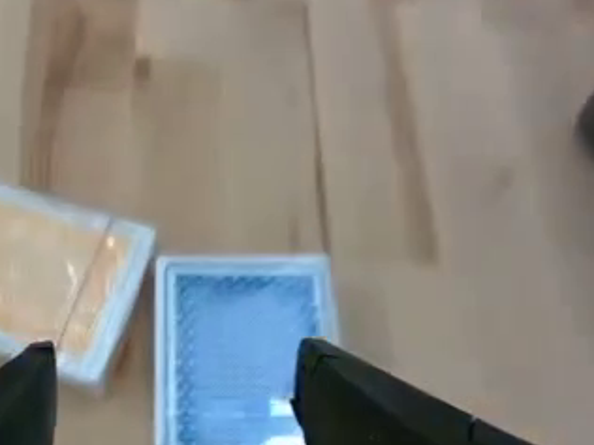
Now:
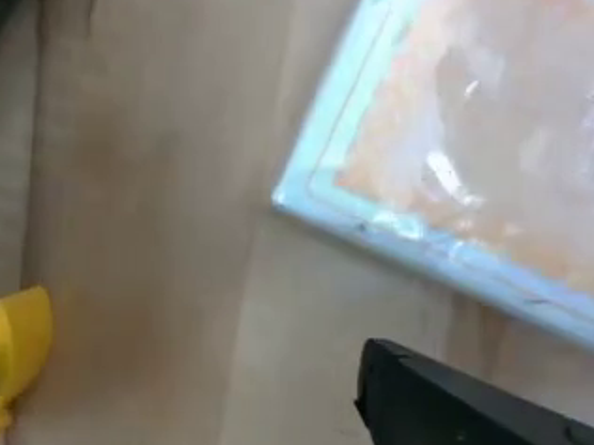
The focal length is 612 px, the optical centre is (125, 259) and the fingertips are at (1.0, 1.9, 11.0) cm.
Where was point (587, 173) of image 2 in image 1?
[18, 275]
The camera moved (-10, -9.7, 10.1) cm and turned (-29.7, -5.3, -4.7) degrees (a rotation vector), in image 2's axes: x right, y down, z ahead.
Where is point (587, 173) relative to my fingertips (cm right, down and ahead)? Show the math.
In image 1: (18, 275)
Lens distortion: small
With the camera's turn undone = (18, 275) rotated by (29.7, 5.3, 4.7) degrees = (80, -75)
Shift in x = 80 - 587 = -507 px
Pixels from centre = 80 - 125 = -45 px
Depth = (focal length * move right - pixels from centre * move ahead) / shift = (612 * (-10) - (-45) * 10.1) / (-507) = (-6120 - (-454.5)) / (-507) = -5665.5 / (-507) = 11.2 cm
Right of the camera = (x - centre x) * depth / focal length = (587 - 125) * 11.2 / 612 = 8.5 cm
Down from the camera = (y - centre y) * depth / focal length = (173 - 259) * 11.2 / 612 = -1.6 cm
From the fingertips = (right, down, depth) - fingertips = (8.5, -1.6, 11.2) - (1.0, 1.9, 11.0) = (7.5, -3.5, 0.2) cm
Would the fingertips close on that exact spot? no
